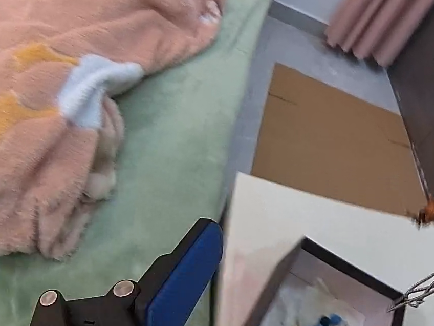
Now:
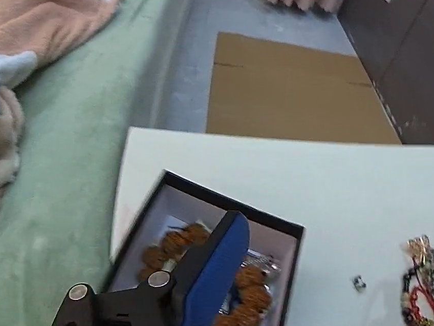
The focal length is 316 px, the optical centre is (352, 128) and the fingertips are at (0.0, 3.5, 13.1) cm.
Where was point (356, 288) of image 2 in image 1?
out of view
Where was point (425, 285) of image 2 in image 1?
out of view
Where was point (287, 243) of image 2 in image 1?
[379, 301]
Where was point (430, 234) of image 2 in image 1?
out of view
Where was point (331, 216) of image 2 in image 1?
[408, 283]
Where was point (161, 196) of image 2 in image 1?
[296, 259]
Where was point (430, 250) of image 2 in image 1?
out of view
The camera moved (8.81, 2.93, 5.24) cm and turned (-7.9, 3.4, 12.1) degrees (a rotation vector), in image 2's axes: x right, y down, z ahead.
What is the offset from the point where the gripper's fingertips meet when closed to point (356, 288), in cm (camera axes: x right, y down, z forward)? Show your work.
Same point in image 1: out of view, so can't triangulate
Depth by eye ≈ 24.4 cm
Right of the camera ≈ 0.3 cm
Down from the camera ≈ 13.6 cm
From the fingertips = (right, down, depth) - fingertips = (0.3, 13.6, 24.4) - (0.0, 3.5, 13.1) = (0.3, 10.1, 11.3) cm
Would the fingertips close on that exact spot? no
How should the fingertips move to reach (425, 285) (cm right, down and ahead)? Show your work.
Same point in image 1: out of view, so can't triangulate
Depth by eye ≈ 27.0 cm
Right of the camera ≈ 7.0 cm
Down from the camera ≈ 15.0 cm
From the fingertips = (right, down, depth) - fingertips = (7.0, 15.0, 27.0) - (0.0, 3.5, 13.1) = (7.0, 11.5, 13.9) cm
Would the fingertips close on that exact spot? no
